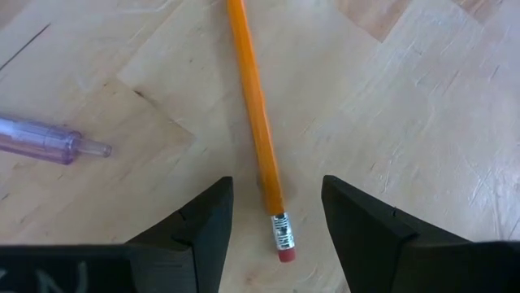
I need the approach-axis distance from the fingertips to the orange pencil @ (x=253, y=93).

Roughly 22 mm.

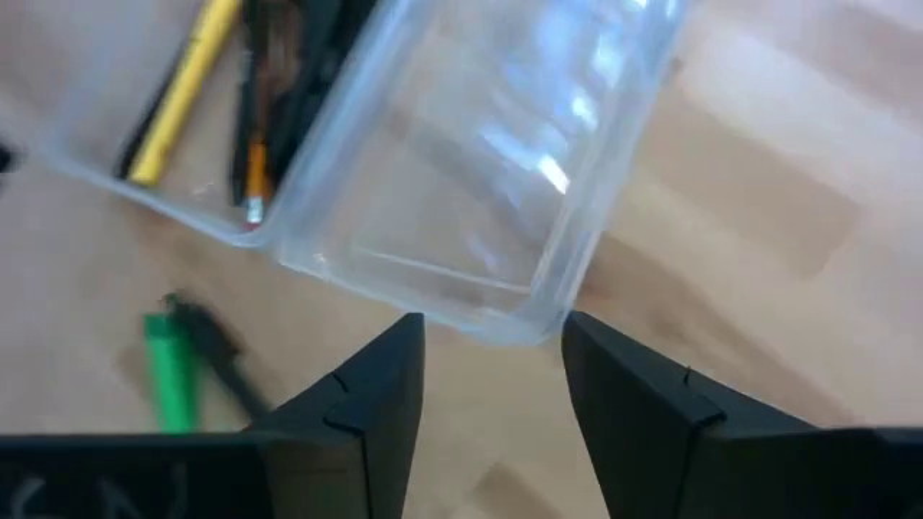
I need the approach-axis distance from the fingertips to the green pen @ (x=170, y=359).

Roughly 77 mm.

